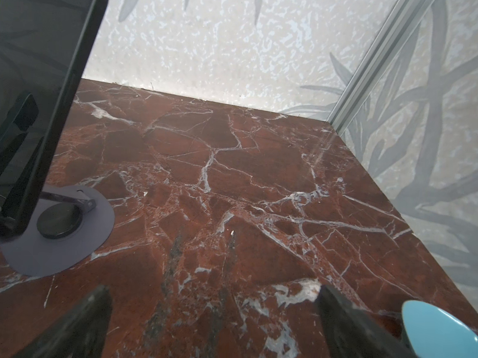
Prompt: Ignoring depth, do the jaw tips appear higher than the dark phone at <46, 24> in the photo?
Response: no

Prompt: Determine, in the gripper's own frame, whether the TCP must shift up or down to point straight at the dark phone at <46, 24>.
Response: up

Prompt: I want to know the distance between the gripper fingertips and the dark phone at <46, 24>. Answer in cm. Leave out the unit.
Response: 15.4

